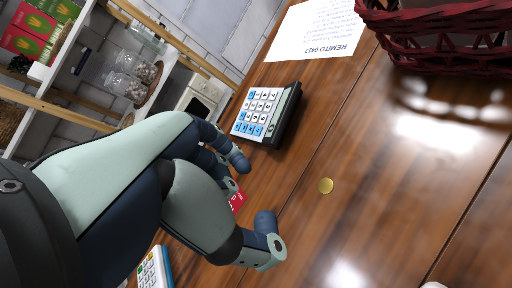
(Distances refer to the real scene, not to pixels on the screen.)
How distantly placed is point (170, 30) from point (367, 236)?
179.0cm

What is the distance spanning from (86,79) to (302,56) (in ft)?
5.11

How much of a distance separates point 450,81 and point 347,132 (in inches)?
4.76

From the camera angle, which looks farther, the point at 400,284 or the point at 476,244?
the point at 400,284

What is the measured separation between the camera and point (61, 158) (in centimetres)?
5.8

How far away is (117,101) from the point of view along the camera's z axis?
5.082ft

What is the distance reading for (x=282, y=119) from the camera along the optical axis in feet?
1.12

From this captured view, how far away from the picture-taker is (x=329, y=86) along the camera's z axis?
1.156 feet

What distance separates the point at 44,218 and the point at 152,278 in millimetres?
481

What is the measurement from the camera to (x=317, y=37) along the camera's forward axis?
1.349 feet

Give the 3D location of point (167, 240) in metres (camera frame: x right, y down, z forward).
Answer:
(-0.201, 0.219, 0.496)

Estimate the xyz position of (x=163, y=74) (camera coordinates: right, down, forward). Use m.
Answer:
(-0.544, -0.409, 1.285)

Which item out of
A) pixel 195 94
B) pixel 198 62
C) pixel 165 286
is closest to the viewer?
pixel 165 286

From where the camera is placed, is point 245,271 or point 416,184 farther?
point 245,271

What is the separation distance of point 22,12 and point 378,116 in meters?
1.57

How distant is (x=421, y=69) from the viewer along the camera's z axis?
0.26 metres

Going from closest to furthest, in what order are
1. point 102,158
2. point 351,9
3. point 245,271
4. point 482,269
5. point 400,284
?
point 102,158 < point 482,269 < point 400,284 < point 245,271 < point 351,9

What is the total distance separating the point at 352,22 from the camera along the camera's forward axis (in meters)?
0.37

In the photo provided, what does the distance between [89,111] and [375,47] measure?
1.74m

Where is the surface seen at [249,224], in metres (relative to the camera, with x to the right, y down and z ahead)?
(-0.011, 0.132, 0.358)

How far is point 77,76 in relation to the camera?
4.515 ft

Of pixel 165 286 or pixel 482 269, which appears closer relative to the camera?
pixel 482 269

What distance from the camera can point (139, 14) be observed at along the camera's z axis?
107.8cm
